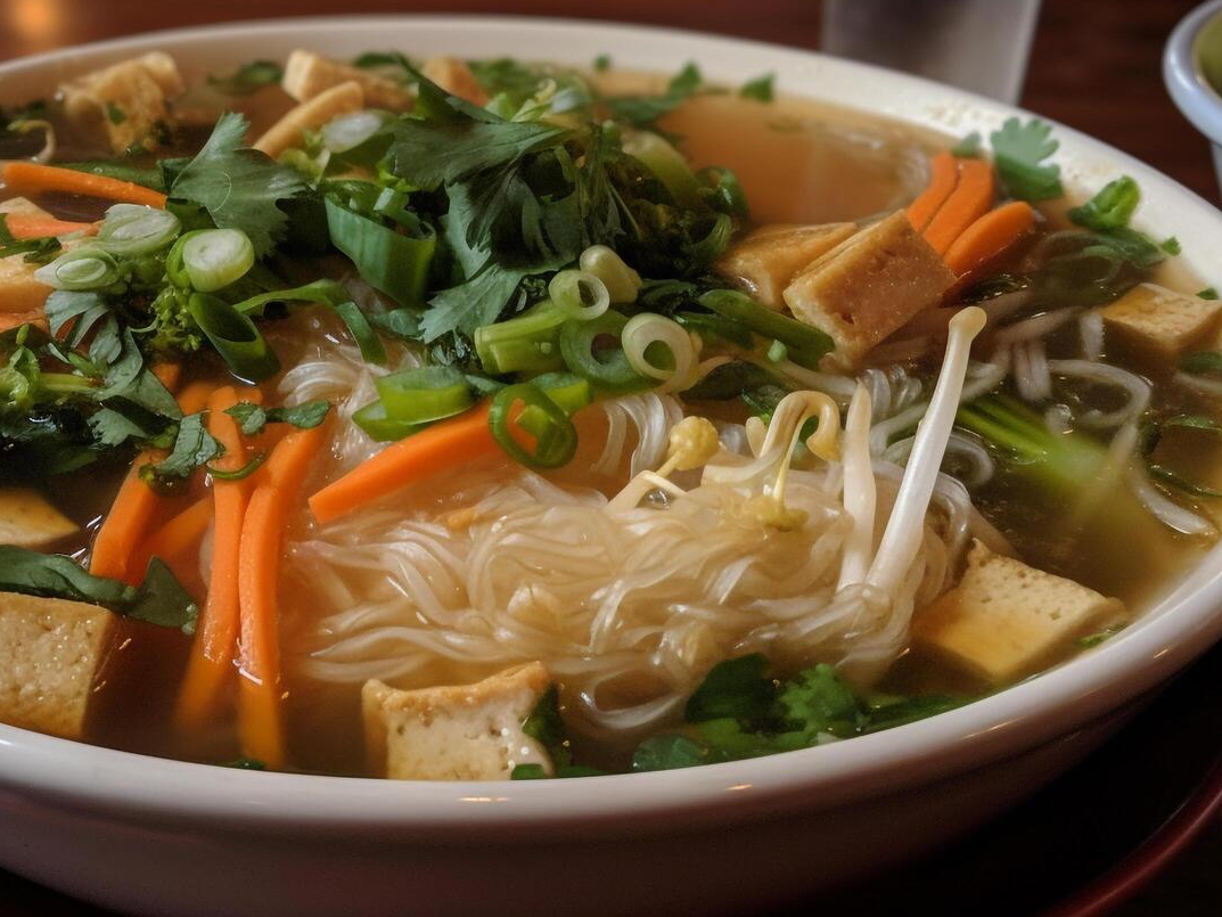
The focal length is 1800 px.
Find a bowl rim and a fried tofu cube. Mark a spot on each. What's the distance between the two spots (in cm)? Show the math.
Bowl rim: at (498, 808), depth ~ 20.0 cm
Fried tofu cube: at (1009, 619), depth ~ 25.5 cm
Gap across the image ~ 7.5 cm
Depth gap = 25.5 - 20.0 = 5.5 cm
Straight-line distance = sqrt(gap across the image**2 + depth gap**2) = sqrt(7.5**2 + 5.5**2) = 9.3 cm
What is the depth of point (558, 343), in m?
0.287
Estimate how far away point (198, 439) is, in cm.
27.9
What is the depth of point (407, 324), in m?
0.297
